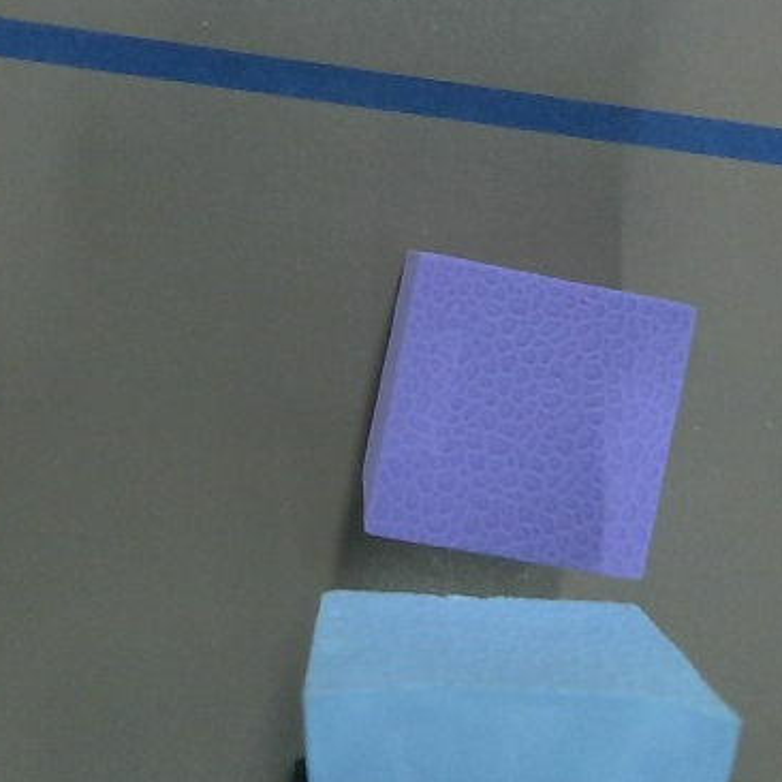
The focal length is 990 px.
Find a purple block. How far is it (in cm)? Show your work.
Pixel: (533, 387)
Edges: (497, 554), (553, 278)
Size in the image = sqrt((553 - 497)**2 + (554 - 278)**2) = 282 px
Actual size ~ 5.9 cm
Depth = focal length * actual size / size in the image = 990 * 5.9 / 282 = 20.7 cm
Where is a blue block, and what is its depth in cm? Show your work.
Pixel: (432, 691)
Edges: (304, 690), (710, 690)
Size in the image = 710 - 304 = 406 px
Actual size ~ 5.8 cm
Depth = focal length * actual size / size in the image = 990 * 5.8 / 406 = 14.1 cm
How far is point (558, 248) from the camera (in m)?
0.267
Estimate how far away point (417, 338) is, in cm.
20.5
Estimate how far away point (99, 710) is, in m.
0.264
